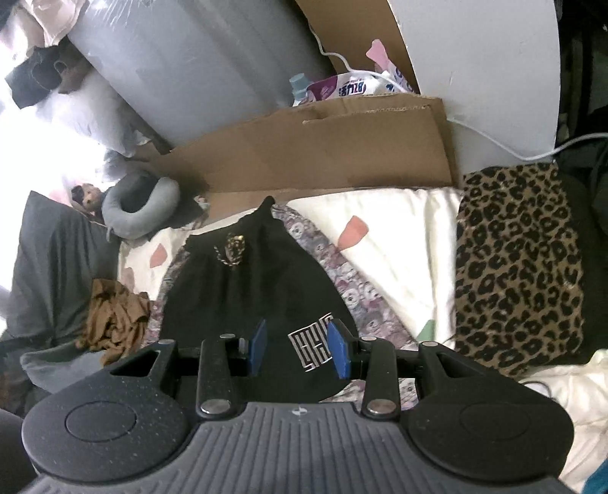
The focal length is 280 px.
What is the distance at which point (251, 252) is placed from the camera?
592 millimetres

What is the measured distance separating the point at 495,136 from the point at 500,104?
0.060 metres

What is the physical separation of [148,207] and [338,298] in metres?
0.645

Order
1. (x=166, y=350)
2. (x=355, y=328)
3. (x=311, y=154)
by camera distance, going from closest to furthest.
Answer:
(x=166, y=350)
(x=355, y=328)
(x=311, y=154)

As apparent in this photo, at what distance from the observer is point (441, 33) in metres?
0.247

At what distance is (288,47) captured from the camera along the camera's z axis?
0.542 m

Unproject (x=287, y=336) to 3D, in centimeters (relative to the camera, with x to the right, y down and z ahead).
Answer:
(-2.3, 13.6, 47.1)

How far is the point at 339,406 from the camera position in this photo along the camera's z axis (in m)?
0.057

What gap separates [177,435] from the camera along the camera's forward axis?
0.043m

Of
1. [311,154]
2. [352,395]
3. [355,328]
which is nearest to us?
[352,395]

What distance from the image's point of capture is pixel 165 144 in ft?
2.496

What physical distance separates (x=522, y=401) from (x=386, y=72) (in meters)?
0.502

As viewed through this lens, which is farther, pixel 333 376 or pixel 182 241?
pixel 182 241

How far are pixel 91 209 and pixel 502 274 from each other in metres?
1.128

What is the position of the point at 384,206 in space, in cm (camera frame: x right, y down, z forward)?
(15.7, -9.5, 50.7)

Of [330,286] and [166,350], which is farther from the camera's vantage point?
[330,286]

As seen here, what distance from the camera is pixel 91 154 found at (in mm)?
704

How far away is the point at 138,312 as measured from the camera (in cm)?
66.2

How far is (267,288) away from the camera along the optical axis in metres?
0.537

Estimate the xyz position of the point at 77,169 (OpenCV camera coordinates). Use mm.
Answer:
(-795, -312, 736)

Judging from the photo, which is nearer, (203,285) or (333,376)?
(333,376)

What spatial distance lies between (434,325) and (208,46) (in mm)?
651

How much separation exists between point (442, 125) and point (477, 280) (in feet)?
0.761
